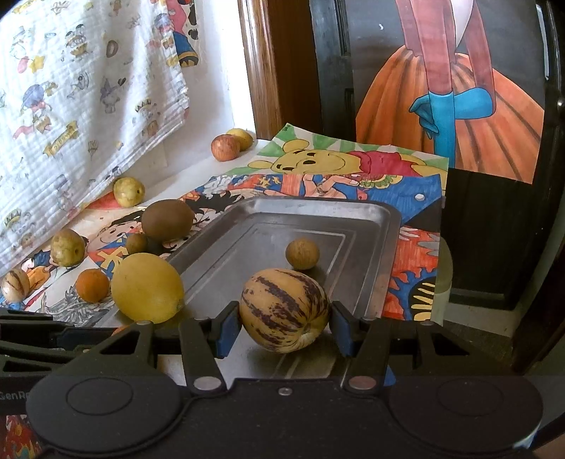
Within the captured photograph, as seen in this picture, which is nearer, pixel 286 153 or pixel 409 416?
pixel 409 416

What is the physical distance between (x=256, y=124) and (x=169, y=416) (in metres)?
0.650

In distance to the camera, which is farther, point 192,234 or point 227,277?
point 192,234

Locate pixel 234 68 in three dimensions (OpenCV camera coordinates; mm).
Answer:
(-118, -400, 560)

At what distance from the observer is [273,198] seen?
0.331m

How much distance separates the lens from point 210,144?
60.1 centimetres

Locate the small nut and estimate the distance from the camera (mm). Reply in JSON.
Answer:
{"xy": [302, 253], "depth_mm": 211}

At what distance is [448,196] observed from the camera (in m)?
0.699

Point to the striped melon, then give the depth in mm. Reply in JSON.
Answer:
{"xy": [284, 309], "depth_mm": 116}

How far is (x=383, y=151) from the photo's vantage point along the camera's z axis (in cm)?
48.3

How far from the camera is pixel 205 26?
0.478m

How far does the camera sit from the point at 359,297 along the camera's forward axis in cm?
18.3

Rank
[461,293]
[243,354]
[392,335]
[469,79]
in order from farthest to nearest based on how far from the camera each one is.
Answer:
1. [461,293]
2. [469,79]
3. [243,354]
4. [392,335]

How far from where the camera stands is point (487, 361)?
0.166 feet

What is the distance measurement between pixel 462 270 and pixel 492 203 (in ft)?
0.934

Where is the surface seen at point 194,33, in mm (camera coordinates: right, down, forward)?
(-203, -458, 465)

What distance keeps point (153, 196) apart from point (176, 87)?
23.1 cm

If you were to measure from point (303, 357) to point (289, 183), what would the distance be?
0.840 ft

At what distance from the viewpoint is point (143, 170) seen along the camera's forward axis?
47.2cm
